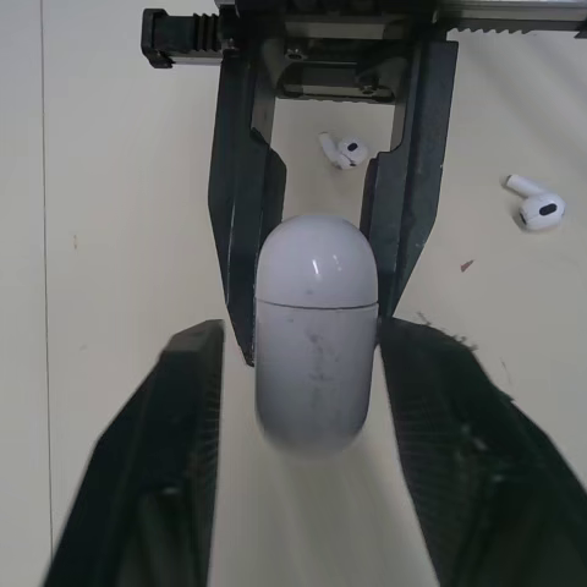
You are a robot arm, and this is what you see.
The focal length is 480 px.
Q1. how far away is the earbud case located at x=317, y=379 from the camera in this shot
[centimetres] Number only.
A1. 8

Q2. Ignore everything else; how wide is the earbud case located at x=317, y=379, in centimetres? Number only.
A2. 2

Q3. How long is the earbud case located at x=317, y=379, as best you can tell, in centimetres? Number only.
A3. 4

